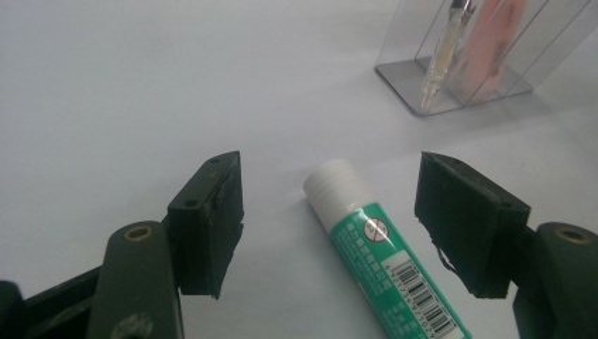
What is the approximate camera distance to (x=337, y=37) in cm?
25.2

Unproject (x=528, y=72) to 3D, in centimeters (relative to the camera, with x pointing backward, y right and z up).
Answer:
(-21.3, 16.1, 6.8)

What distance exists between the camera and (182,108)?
0.578 feet

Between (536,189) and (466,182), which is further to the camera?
(536,189)

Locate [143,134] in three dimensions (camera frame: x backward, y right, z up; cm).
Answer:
(-16.0, -8.2, 1.8)

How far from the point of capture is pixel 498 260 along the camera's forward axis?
2.58 inches

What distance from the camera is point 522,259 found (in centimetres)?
6.2

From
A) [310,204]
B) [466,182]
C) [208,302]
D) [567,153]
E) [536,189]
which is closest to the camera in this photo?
[466,182]

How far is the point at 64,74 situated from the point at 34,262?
0.12 metres

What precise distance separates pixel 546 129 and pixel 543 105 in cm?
3.1

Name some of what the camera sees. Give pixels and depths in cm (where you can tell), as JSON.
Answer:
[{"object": "orange marker", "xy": [494, 43], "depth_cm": 16.7}, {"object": "glue stick", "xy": [381, 247], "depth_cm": 11.5}, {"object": "pale pen", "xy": [442, 60], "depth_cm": 17.9}, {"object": "clear plastic organizer", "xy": [452, 99]}]

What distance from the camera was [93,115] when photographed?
16.3 centimetres

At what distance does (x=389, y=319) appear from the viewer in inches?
4.27

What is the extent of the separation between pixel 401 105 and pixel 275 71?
0.09 m

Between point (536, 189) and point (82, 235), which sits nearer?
point (82, 235)

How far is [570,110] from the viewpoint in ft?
0.79

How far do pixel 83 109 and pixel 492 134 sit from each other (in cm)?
25.1

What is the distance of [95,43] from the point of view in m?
0.20
